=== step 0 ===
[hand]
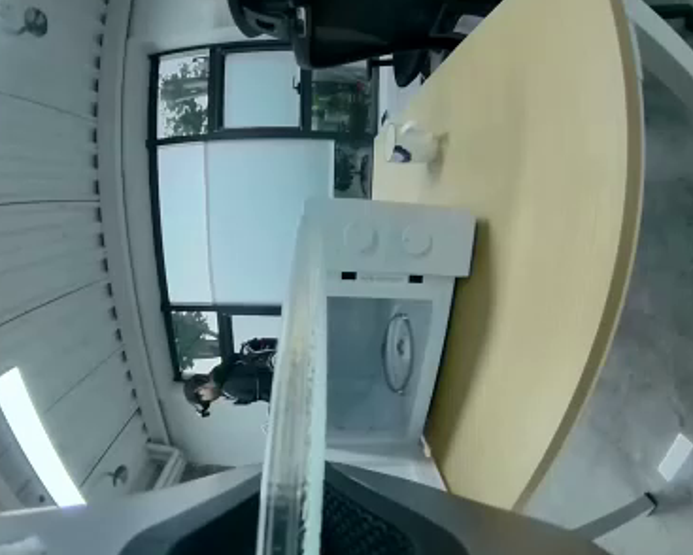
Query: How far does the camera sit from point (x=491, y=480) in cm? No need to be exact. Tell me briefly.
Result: Its depth is about 29 cm.
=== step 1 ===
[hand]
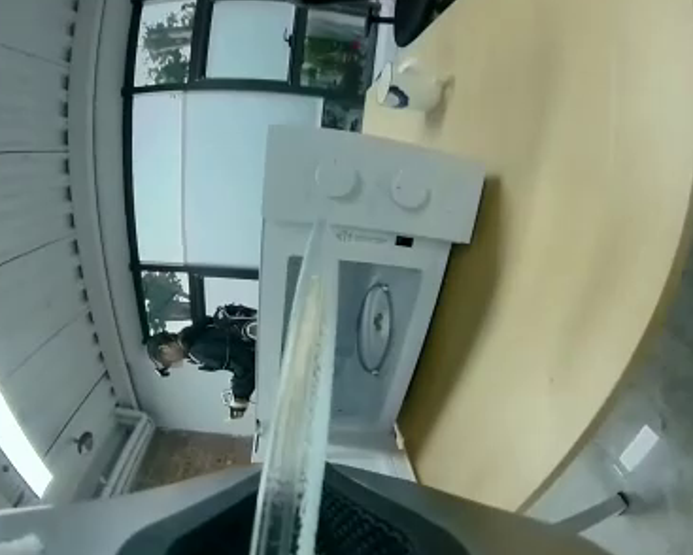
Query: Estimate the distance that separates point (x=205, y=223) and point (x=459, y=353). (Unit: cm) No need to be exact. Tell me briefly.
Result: I get 267 cm.
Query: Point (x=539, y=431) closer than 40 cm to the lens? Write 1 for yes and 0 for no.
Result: 1
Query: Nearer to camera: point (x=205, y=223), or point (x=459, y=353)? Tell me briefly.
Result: Point (x=459, y=353) is in front.
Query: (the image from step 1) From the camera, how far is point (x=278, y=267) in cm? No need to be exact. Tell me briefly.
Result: Point (x=278, y=267) sits about 32 cm away.
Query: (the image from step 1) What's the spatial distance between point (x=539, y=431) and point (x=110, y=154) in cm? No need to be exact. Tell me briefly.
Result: 317 cm
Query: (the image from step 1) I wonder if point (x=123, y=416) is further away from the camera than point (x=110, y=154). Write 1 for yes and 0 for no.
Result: 1
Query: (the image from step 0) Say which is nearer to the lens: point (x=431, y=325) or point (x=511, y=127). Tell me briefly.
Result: Point (x=511, y=127) is nearer the lens.
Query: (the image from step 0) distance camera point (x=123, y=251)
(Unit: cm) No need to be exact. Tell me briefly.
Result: That's 220 cm.
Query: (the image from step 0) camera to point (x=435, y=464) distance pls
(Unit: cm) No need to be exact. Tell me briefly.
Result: It's 43 cm away.
